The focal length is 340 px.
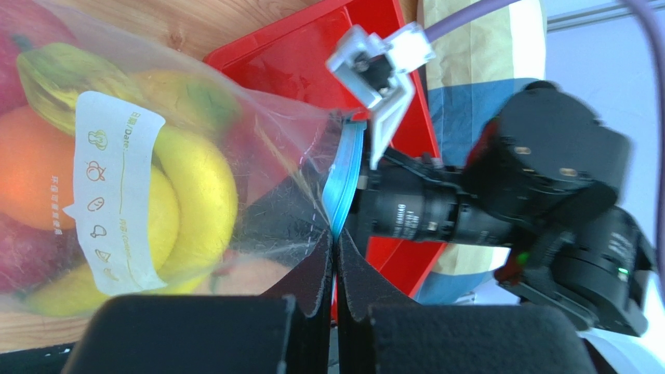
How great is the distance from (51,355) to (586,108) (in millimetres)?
438

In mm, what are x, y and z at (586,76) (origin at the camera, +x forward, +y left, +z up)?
(809, -605, 277)

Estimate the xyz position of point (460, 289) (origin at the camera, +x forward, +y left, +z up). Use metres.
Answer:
(0.627, -0.230, -0.185)

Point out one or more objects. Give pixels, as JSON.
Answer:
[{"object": "white label", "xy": [117, 202]}, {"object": "banana", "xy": [195, 191]}, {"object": "red apple", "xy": [23, 253]}]

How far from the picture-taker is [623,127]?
75.1cm

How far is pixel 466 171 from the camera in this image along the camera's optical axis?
209 millimetres

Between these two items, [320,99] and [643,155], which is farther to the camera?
[643,155]

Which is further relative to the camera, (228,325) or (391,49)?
(391,49)

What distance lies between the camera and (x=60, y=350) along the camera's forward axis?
0.974 ft

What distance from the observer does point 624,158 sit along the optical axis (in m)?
0.159

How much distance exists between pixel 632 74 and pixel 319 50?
75.1 cm

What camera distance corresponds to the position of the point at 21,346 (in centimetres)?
27.0

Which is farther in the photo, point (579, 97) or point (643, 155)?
point (579, 97)

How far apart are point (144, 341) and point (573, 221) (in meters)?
0.212

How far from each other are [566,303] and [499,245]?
0.163 feet

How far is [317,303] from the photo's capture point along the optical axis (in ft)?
0.235

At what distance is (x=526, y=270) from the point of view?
0.660ft

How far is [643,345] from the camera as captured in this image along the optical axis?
0.228 m
